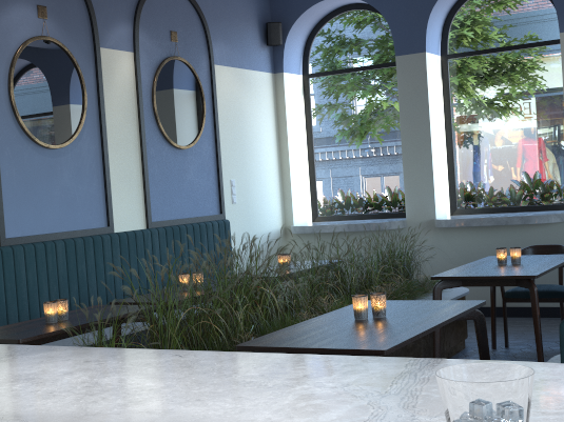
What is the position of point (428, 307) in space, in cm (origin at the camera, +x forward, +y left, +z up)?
(486, -75, -50)

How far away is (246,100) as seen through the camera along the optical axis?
9730 millimetres

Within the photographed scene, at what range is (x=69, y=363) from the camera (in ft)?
6.20

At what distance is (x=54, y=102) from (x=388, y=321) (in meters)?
3.69

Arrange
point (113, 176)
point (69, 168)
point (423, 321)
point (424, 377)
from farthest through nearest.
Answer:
point (113, 176), point (69, 168), point (423, 321), point (424, 377)

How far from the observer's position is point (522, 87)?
31.5 feet

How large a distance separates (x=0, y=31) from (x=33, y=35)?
0.34 m

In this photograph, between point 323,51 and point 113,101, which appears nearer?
point 113,101

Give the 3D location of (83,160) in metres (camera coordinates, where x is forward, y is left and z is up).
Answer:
(7.36, 1.58, 0.40)

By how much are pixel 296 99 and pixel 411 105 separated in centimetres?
148

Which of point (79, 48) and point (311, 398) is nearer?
point (311, 398)

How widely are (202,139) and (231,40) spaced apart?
4.01 ft

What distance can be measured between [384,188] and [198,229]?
2.56 metres

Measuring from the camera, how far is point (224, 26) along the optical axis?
940 centimetres

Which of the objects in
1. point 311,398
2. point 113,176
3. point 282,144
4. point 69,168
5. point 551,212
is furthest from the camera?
point 282,144

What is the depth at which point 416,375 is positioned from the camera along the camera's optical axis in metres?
1.58

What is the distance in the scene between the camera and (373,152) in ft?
34.0

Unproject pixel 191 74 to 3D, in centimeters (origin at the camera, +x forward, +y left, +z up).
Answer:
(880, 86, 129)

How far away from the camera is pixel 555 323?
8.72 metres

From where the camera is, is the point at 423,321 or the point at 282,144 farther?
the point at 282,144

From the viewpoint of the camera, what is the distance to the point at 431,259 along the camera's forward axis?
9.61 meters

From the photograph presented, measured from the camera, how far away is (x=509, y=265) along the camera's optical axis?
6756mm

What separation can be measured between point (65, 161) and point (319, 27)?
4.33 metres
